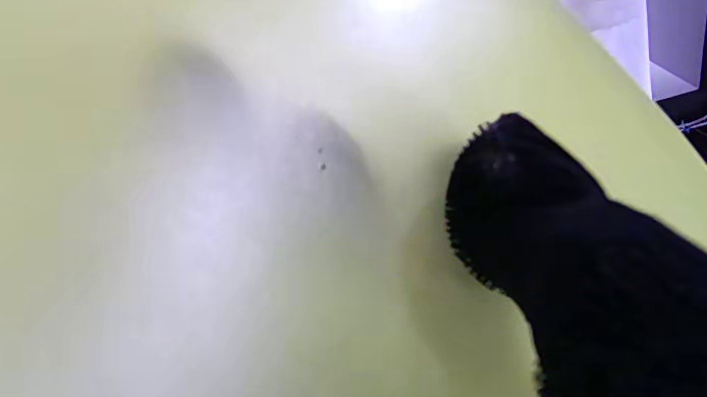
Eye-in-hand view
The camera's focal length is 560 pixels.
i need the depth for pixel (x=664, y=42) 1.976 meters.
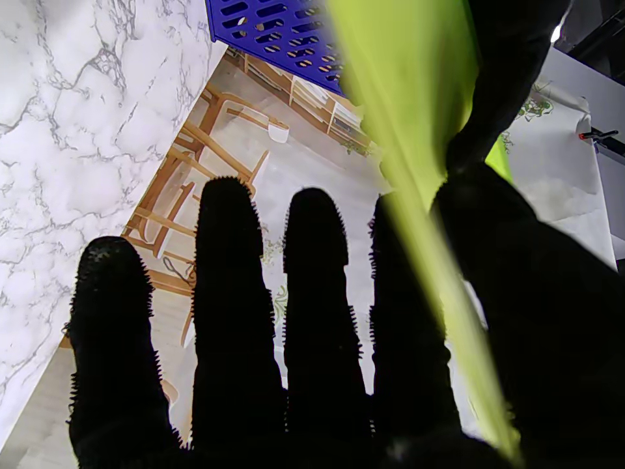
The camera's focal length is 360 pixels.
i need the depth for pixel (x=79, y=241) 0.374 meters.
